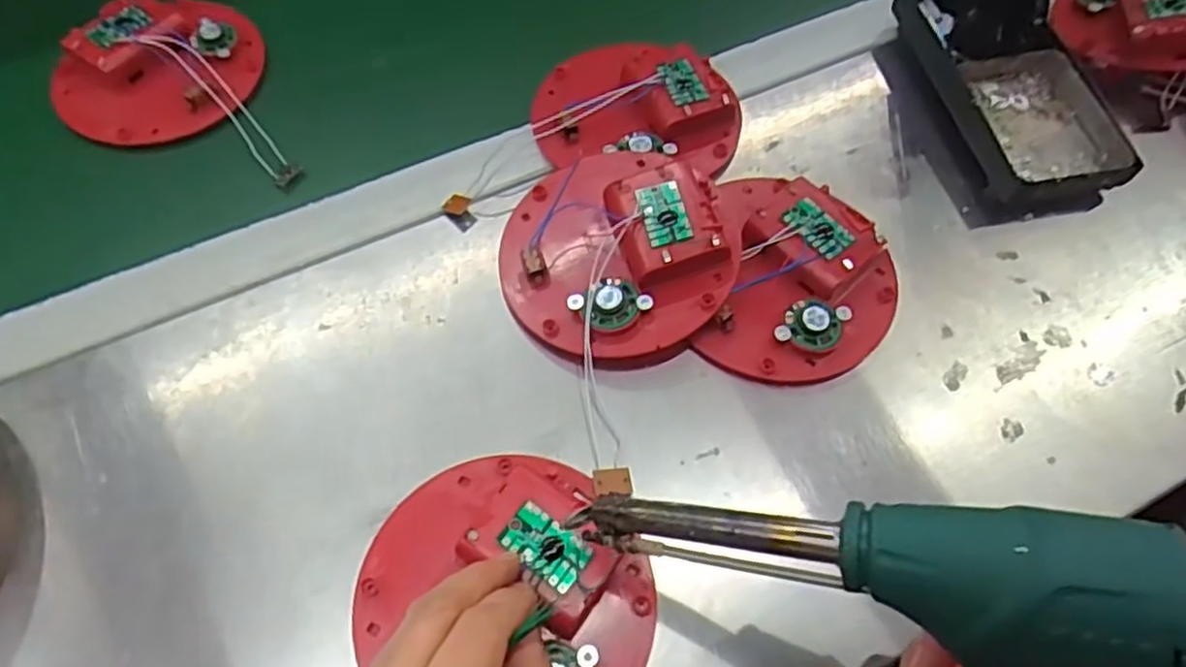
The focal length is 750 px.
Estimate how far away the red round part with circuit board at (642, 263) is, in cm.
38.8
